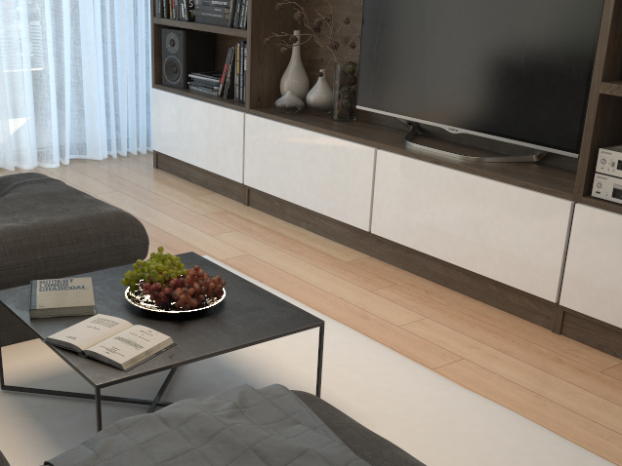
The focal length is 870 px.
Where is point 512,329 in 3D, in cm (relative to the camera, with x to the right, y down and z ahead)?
(75, 36, 329)

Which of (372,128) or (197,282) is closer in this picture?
(197,282)

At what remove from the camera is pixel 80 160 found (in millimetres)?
5587

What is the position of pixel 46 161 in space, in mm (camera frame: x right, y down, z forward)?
(-1638, -446, 5289)

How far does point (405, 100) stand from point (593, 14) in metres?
0.97

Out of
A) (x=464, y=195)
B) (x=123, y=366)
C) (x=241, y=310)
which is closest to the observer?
(x=123, y=366)

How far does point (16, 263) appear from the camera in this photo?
9.25 ft

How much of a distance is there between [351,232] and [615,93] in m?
1.48

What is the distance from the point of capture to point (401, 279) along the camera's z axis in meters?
3.75

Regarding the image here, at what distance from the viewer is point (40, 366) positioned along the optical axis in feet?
9.10

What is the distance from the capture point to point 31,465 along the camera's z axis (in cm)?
223

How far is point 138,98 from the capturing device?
570 cm

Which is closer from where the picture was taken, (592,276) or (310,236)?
(592,276)

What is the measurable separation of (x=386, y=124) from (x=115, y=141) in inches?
83.2

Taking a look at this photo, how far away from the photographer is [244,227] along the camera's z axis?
435 cm

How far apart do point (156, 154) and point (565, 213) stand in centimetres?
298

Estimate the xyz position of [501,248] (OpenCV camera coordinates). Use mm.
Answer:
(727, 60, 3385)

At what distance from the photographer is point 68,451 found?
63.2 inches

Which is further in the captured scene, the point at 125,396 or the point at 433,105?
the point at 433,105

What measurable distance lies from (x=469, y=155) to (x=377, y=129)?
61 centimetres

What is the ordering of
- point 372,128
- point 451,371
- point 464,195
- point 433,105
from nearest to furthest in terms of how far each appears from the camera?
point 451,371
point 464,195
point 433,105
point 372,128

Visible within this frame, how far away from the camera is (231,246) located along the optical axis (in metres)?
4.06

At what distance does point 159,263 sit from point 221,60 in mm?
3059
